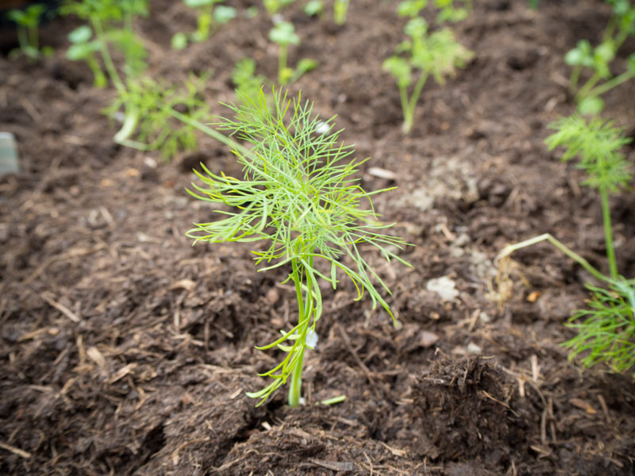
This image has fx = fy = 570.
The width of the small green sprout at 297,216 is 77 mm.
Of the small green sprout at 297,216 and the plant stalk at 608,233, the lower depth value goes to the small green sprout.
The physical length of the small green sprout at 297,216 comes to roughly 124 mm.
Based on the photo, the length of the plant stalk at 608,233 is estimated at 50 mm.
The segment joining the plant stalk at 608,233 and the small green sprout at 297,216 has a length of 190 mm.
